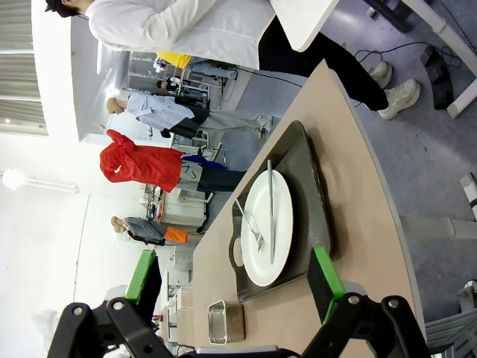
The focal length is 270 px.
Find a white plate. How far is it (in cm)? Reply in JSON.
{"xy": [262, 272], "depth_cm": 57.3}
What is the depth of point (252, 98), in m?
3.321
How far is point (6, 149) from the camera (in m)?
4.042
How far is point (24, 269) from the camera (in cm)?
393.8
